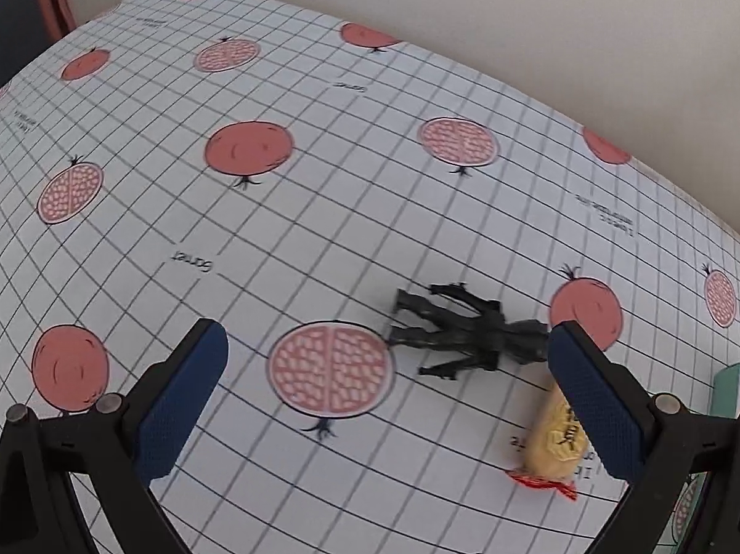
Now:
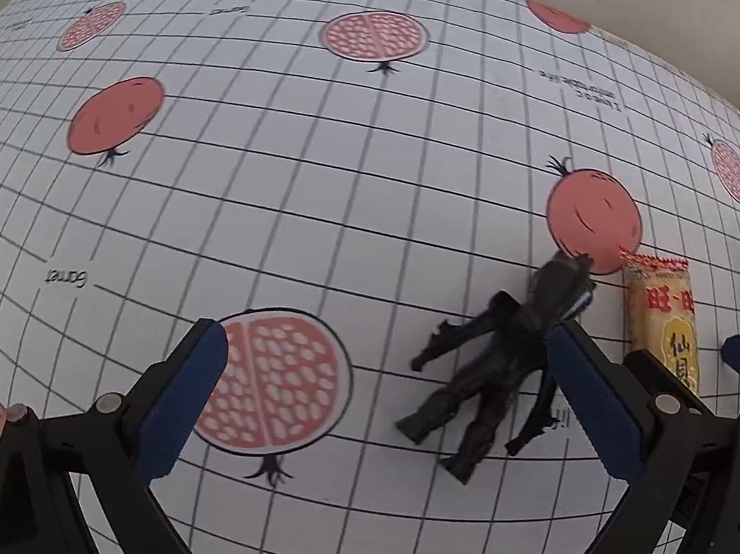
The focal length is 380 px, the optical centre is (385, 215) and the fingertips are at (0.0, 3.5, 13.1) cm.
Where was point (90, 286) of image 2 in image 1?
[214, 273]
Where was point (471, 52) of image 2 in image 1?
[527, 170]
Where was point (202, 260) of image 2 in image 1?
[309, 279]
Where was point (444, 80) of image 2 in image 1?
[502, 191]
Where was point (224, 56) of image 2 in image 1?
[344, 128]
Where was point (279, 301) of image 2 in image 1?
[358, 320]
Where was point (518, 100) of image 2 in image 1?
[553, 215]
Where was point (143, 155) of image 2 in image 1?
[272, 190]
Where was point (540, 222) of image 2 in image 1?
[544, 309]
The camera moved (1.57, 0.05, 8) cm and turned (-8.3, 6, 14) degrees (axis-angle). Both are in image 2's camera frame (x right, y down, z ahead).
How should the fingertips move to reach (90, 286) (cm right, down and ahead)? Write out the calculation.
Match in image 1: (214, 273)
Lens distortion: too large to triangulate
Estimated depth ≈ 13.8 cm
Right of the camera ≈ -14.0 cm
Down from the camera ≈ 3.4 cm
From the fingertips = (right, down, depth) - fingertips = (-14.0, 3.4, 13.8) - (0.0, 3.5, 13.1) = (-14.0, -0.1, 0.7) cm
Would the fingertips close on that exact spot? no
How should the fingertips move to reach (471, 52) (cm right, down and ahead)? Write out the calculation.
Match in image 1: (527, 170)
Lens distortion: too large to triangulate
Estimated depth ≈ 23.5 cm
Right of the camera ≈ 5.8 cm
Down from the camera ≈ -11.0 cm
From the fingertips = (right, down, depth) - fingertips = (5.8, -11.0, 23.5) - (0.0, 3.5, 13.1) = (5.8, -14.5, 10.4) cm
Would the fingertips close on that exact spot? no
